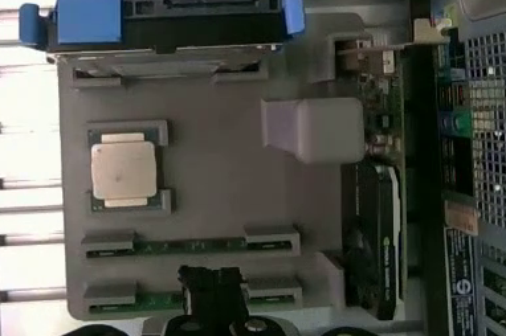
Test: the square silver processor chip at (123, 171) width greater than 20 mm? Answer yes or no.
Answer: Yes
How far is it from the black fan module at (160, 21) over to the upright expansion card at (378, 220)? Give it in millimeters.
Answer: Roughly 175 mm
